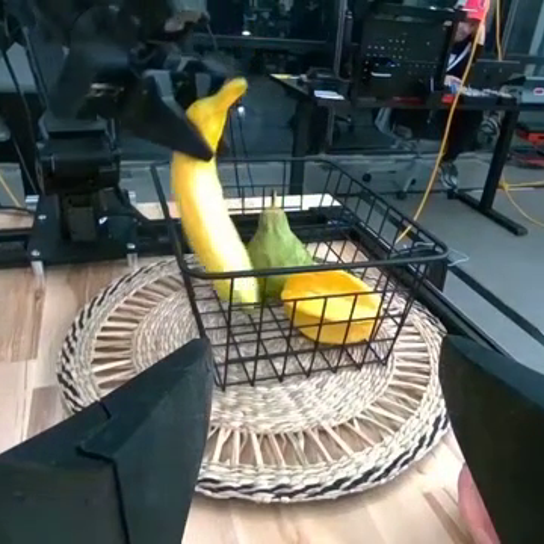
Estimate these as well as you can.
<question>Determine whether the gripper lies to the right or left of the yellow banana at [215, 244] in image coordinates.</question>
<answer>right</answer>
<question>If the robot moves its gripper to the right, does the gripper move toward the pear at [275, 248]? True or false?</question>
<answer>false</answer>
